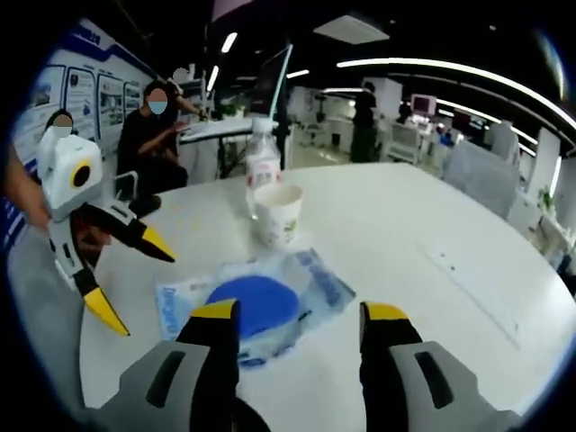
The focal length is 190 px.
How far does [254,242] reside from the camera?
293mm

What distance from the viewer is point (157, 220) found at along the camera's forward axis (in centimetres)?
32.2

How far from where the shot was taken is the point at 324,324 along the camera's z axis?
181mm

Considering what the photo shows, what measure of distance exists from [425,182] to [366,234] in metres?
0.516

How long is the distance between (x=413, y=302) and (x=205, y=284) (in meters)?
0.270

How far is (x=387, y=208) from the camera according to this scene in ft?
1.354

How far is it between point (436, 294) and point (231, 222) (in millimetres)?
361

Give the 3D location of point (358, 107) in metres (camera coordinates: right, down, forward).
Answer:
(1.139, -2.066, 2.963)

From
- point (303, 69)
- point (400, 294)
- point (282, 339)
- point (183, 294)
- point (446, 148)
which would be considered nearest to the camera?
point (282, 339)

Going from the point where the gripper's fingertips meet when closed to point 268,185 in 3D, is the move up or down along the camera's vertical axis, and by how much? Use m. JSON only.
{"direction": "up", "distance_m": 0.105}

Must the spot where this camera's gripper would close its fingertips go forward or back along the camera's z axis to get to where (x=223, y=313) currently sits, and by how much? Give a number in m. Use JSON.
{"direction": "back", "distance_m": 0.038}

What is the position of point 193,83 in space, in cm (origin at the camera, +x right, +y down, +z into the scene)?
(-243.9, -322.7, 316.8)

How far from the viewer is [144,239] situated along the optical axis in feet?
0.499

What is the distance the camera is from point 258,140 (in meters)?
0.276

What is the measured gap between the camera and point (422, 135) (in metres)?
2.134

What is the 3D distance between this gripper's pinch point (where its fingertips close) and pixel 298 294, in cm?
8.5

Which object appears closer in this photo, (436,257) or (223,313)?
(223,313)

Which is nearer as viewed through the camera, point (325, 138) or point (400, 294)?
point (400, 294)

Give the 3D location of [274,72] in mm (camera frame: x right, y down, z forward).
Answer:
(-65, -433, 438)

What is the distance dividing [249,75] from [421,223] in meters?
5.581

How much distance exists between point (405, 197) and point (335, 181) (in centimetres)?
21.0

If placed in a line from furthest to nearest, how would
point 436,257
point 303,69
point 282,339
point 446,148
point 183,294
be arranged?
point 303,69, point 446,148, point 436,257, point 183,294, point 282,339

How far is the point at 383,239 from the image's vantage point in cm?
31.3

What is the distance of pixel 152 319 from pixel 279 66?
0.621 metres

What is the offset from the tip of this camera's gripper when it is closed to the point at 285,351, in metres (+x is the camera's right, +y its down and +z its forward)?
(-0.022, 0.069, 0.021)

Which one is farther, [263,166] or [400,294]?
[263,166]

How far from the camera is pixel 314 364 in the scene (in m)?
0.143
